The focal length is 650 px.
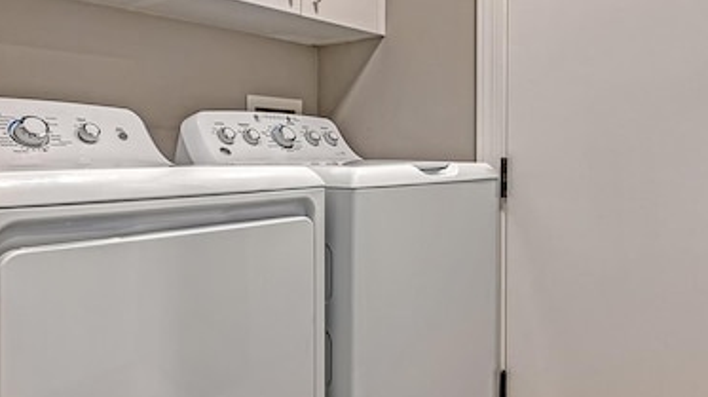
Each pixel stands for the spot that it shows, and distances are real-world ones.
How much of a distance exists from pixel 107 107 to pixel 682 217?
4.75 feet

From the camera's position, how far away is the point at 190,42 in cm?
189

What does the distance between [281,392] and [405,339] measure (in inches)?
14.1

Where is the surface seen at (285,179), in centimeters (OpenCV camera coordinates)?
(-13, -4, 123)

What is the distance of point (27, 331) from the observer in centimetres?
87

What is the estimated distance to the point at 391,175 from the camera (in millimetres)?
1425

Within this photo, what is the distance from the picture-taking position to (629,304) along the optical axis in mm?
1691

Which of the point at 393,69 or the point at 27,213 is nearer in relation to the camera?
the point at 27,213

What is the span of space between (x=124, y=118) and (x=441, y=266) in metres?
0.84

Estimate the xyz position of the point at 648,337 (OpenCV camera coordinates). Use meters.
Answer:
(0.75, 0.35, 1.67)

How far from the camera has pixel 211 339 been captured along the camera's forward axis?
1097 millimetres

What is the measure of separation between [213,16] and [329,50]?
55 centimetres

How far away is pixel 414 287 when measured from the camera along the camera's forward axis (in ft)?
4.94

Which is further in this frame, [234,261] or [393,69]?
[393,69]

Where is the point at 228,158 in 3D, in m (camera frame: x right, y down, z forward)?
(-0.32, -0.11, 1.70)

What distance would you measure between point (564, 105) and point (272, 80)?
94 centimetres

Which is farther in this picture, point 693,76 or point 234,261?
point 693,76

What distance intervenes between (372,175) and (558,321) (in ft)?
2.56

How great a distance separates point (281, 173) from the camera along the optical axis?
48.2 inches

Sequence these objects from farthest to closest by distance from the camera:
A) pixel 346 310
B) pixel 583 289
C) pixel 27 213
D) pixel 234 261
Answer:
pixel 583 289, pixel 346 310, pixel 234 261, pixel 27 213

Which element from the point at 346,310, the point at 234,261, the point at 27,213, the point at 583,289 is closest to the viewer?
the point at 27,213

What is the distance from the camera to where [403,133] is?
206 cm

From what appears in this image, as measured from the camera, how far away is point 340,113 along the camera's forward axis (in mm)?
2229
